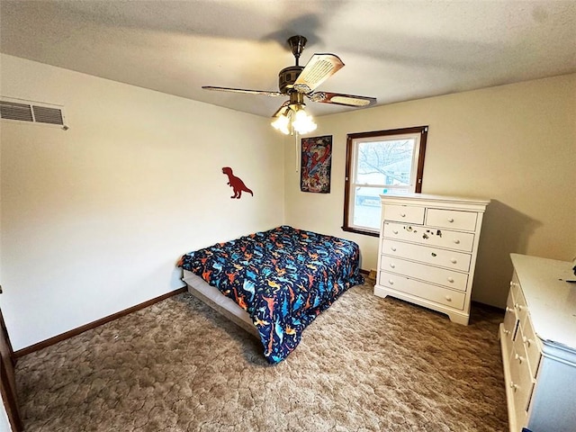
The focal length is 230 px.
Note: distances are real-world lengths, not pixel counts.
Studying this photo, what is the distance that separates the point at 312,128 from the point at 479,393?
211cm

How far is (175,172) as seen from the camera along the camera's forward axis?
270 cm

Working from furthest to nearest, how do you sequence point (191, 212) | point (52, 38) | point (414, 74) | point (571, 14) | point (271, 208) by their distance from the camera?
point (271, 208)
point (191, 212)
point (414, 74)
point (52, 38)
point (571, 14)

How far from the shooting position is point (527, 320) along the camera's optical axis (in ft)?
4.21

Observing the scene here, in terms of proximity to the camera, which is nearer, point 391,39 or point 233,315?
point 391,39

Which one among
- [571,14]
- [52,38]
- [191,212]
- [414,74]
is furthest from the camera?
[191,212]

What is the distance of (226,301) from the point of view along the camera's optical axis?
2309 millimetres

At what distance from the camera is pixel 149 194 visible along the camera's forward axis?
252cm

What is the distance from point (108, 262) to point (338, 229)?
2869 mm

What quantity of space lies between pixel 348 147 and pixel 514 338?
2.59 m

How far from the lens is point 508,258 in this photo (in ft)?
7.75

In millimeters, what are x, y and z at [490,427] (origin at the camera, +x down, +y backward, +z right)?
(1231, -1356, 1179)

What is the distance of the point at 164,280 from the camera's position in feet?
8.97

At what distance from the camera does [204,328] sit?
2.23 meters

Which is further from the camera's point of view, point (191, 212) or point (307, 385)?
point (191, 212)

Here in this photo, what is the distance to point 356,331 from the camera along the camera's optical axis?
2.17 m

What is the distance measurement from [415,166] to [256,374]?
2.73 meters

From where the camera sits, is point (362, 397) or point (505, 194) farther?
point (505, 194)

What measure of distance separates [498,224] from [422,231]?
2.52ft

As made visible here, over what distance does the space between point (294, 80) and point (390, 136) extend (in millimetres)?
1943

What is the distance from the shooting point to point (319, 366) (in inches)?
70.3

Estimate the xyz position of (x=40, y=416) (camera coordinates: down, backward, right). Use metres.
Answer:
(1.23, -1.43, -1.52)

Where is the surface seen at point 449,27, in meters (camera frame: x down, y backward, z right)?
(-1.11, -1.37, 0.95)
